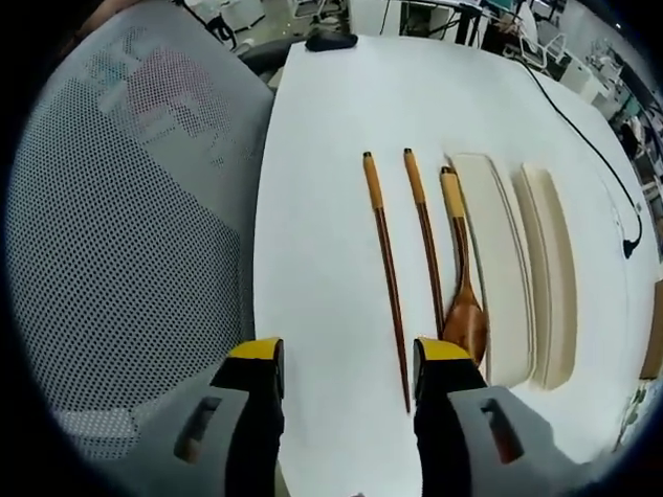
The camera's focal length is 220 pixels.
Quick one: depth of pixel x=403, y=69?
Close to 24.9 cm.
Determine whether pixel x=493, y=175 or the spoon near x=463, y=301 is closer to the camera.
I'd say the spoon near x=463, y=301.
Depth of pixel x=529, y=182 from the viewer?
I'd estimate 15.5 cm.
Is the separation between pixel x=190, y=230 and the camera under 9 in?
yes
